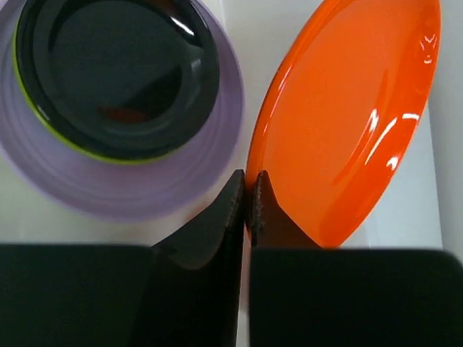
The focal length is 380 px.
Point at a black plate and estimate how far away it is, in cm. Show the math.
Position in the image: (115, 56)
Endpoints: (16, 61), (217, 61)
Span in pixels = 217 − 16 = 201 px
True span ≈ 15.2 cm
Distance = focal length × true span ÷ span in pixels = 380 × 15.2 ÷ 201 = 28.7 cm
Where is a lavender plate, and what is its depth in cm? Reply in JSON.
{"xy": [101, 188], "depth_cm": 28.5}
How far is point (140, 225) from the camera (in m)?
0.33
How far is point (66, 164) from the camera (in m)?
0.27
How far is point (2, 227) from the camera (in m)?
0.27
